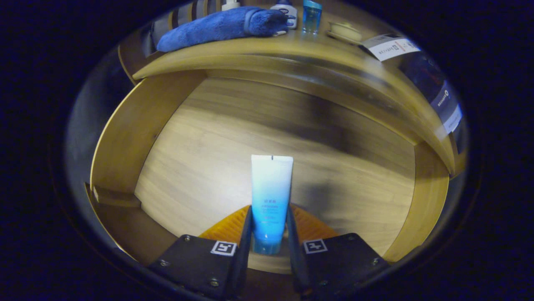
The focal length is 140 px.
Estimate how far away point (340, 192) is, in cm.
15.4
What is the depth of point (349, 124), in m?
0.18
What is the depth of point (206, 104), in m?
0.19
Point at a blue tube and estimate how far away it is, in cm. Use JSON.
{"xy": [271, 196], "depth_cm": 12.1}
